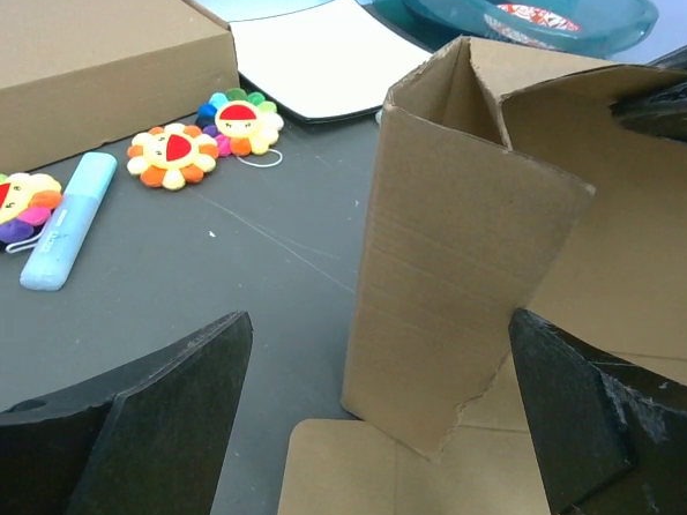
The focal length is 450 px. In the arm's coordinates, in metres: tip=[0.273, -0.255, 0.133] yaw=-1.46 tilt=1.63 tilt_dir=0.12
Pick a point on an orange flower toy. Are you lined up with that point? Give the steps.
Orange flower toy: pixel (176, 154)
Spot straight below the gripper: (351, 452)
Gap right in the picture ≈ -0.147 m
Gap up in the picture ≈ 0.207 m
Picture right, in the arm's axes = (cos(yaw), sin(yaw)) = (cos(-1.46), sin(-1.46)) = (0.111, -0.994)
Picture up, in the arm's axes = (-sin(yaw), cos(yaw)) = (0.994, 0.111)
Move = gap right * picture right + gap up * picture up = -0.147 * (0.111, -0.994) + 0.207 * (0.994, 0.111) = (0.189, 0.169) m
Target = tip + move = (0.273, -0.255) + (0.189, 0.169) = (0.462, -0.086) m
Distance to move = sqrt(0.189^2 + 0.169^2) = 0.254 m
Lined up (within 0.02 m)? 0.254 >= 0.02, so no
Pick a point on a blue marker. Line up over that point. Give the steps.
Blue marker: pixel (52, 258)
Spot straight below the gripper: (351, 452)
Gap right in the picture ≈ -0.190 m
Gap up in the picture ≈ 0.100 m
Picture right, in the arm's axes = (cos(yaw), sin(yaw)) = (cos(-1.46), sin(-1.46)) = (0.111, -0.994)
Picture up, in the arm's axes = (-sin(yaw), cos(yaw)) = (0.994, 0.111)
Move = gap right * picture right + gap up * picture up = -0.190 * (0.111, -0.994) + 0.100 * (0.994, 0.111) = (0.078, 0.200) m
Target = tip + move = (0.273, -0.255) + (0.078, 0.200) = (0.351, -0.055) m
Distance to move = sqrt(0.078^2 + 0.200^2) = 0.215 m
Lined up before the move (within 0.02 m)? 0.215 >= 0.02, so no
